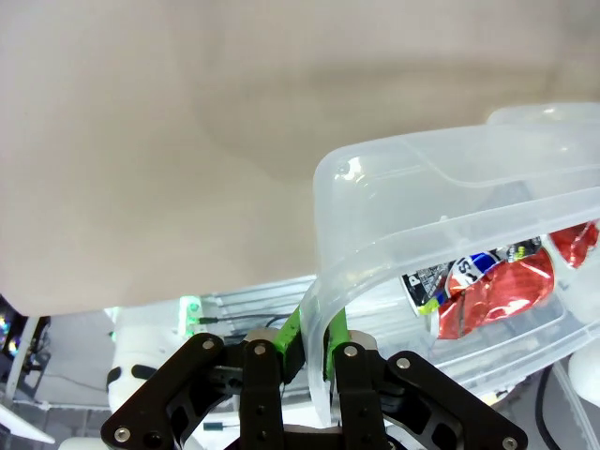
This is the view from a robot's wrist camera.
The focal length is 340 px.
**Question:** Measure the tan bench at pixel (170, 141) to pixel (562, 62), straight line.
**Answer:** 41.3 cm

**Question:** Measure pixel (82, 174) to pixel (55, 395), straight line.
**Answer:** 342.5 cm

**Question:** Measure pixel (475, 265) to pixel (41, 417), straight line.
**Answer:** 400.0 cm

**Question:** Measure pixel (118, 370) to pixel (138, 167), straight line.
**Answer:** 33.7 cm

**Question:** the depth at the tan bench at pixel (170, 141)?
**Answer:** 27.5 cm

